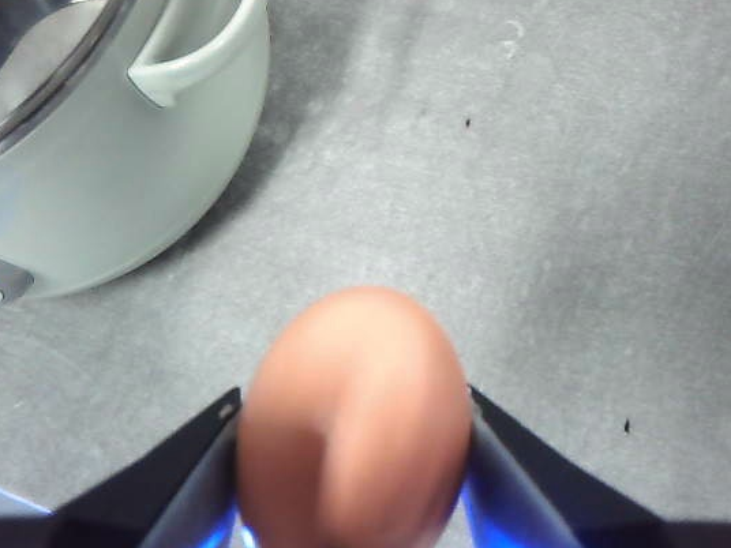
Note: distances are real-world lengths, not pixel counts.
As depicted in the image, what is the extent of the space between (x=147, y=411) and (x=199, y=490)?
239 millimetres

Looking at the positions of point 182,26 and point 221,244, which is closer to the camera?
point 182,26

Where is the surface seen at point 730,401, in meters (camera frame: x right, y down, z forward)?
(0.159, 0.056, 0.272)

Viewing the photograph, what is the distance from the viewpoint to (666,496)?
10.51 inches

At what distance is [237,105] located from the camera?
283 millimetres

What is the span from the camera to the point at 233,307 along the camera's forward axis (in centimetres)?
31.9

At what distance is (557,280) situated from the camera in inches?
11.63

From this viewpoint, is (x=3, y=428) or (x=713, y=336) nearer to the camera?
(x=713, y=336)

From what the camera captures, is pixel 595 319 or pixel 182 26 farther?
pixel 595 319

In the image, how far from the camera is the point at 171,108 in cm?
24.0

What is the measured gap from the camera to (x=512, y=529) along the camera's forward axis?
9.6cm

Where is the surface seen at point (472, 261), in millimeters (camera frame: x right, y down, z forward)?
(53, -6, 304)

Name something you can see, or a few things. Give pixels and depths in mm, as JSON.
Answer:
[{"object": "egg", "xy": [352, 430], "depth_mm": 92}]

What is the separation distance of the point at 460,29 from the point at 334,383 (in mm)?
286

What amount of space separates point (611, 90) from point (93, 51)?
0.785 feet

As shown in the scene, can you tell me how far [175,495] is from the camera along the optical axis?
8.5 cm

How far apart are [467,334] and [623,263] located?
0.080m

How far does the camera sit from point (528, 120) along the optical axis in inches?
12.45
